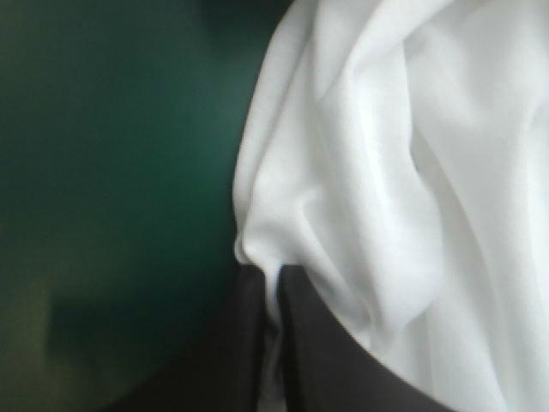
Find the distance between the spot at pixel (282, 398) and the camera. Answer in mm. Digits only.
110
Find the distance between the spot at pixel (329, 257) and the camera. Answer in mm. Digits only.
111
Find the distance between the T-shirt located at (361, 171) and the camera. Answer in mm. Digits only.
107
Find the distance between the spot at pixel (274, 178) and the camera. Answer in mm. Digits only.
112
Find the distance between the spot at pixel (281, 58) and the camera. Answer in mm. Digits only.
115
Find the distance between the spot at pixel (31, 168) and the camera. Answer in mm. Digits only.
110
